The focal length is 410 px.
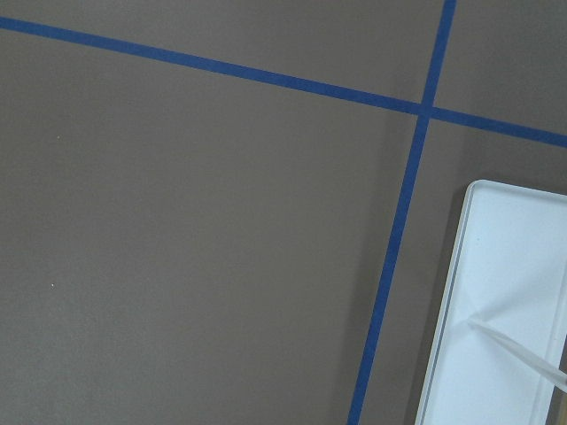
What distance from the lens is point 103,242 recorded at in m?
0.360

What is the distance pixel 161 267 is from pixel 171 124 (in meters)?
0.125

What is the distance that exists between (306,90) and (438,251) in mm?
176

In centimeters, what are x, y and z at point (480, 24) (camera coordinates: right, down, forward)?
(16.4, -15.9, 34.3)

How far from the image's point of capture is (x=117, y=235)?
0.360 m

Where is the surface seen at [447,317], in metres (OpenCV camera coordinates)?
(0.140, 0.088, 0.352)

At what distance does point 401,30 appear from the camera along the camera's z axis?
0.345m

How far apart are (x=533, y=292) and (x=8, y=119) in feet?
1.563

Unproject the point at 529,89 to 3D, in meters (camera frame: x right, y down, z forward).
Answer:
(0.205, -0.105, 0.344)

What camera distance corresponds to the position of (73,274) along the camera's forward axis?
362 millimetres

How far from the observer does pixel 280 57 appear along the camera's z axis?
34.9 cm

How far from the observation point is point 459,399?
13.92 inches

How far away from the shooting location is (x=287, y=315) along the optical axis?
0.358 metres

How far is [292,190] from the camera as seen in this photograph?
35.3cm

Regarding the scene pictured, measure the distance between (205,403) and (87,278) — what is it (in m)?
0.151

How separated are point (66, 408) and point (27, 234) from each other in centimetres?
16.0

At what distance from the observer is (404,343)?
356 millimetres

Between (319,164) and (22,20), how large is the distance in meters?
0.286
